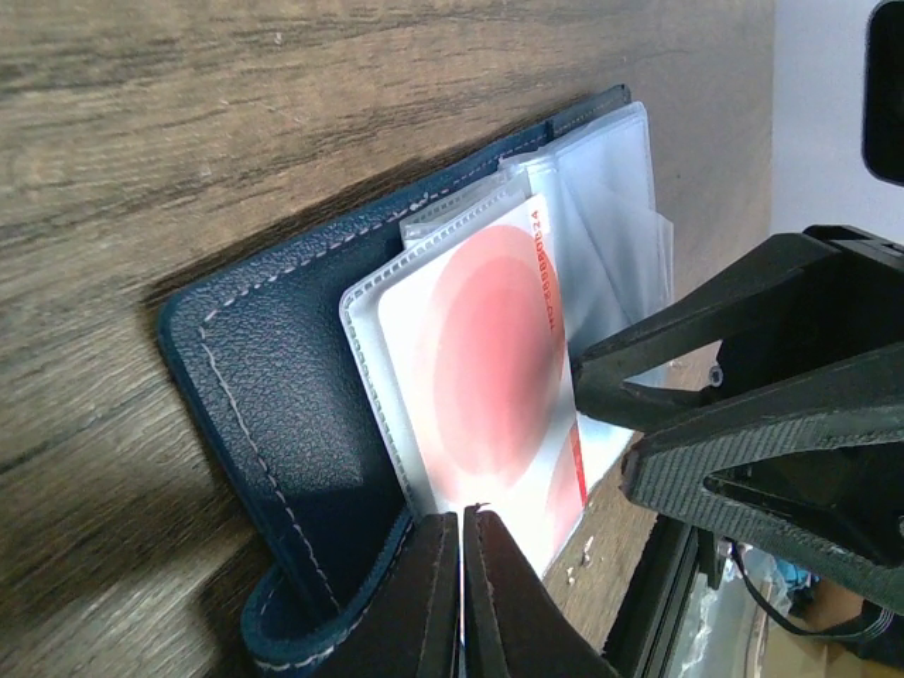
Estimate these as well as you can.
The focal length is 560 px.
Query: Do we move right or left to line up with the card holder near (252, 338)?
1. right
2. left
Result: 2
